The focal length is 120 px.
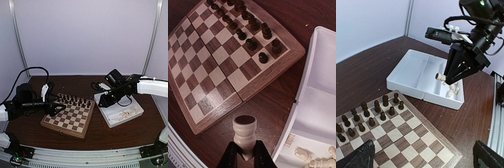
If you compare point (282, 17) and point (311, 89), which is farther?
point (282, 17)

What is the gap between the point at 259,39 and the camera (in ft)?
0.68

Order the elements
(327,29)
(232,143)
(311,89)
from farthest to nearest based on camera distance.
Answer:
(311,89) > (327,29) > (232,143)

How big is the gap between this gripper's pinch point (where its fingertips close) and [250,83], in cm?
12.6

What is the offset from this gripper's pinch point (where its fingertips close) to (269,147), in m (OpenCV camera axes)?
(0.041, 0.073, 0.123)

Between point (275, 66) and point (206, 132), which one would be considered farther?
point (206, 132)

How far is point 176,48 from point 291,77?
0.28 metres

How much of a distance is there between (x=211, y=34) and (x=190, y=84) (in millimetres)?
120

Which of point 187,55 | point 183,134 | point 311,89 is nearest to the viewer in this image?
point 311,89

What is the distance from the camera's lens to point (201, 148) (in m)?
0.25

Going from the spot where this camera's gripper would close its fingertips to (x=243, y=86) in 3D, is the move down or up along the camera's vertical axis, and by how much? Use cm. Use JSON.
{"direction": "up", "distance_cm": 4.9}

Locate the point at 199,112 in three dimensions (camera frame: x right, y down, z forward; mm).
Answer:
(-109, 60, 228)

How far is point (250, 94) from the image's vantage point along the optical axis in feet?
0.67

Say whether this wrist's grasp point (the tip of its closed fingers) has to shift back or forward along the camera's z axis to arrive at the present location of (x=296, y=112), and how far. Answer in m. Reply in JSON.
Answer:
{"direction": "forward", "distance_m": 0.078}

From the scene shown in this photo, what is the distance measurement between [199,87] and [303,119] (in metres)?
0.22

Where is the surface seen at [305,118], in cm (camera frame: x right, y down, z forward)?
(10.0, 6.3, 20.0)

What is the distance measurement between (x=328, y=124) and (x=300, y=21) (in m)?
0.21

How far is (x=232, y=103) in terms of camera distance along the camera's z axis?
0.694ft

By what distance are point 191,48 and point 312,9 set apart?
0.29m

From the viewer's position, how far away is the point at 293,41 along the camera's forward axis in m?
0.19

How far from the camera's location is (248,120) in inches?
3.10

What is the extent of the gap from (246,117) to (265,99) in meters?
0.14

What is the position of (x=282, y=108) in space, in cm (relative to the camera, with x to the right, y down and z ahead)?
(5.7, 4.6, 21.5)

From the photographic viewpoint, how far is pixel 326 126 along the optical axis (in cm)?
18.8

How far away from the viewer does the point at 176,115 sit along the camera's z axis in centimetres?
27.7

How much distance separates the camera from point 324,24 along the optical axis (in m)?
0.20
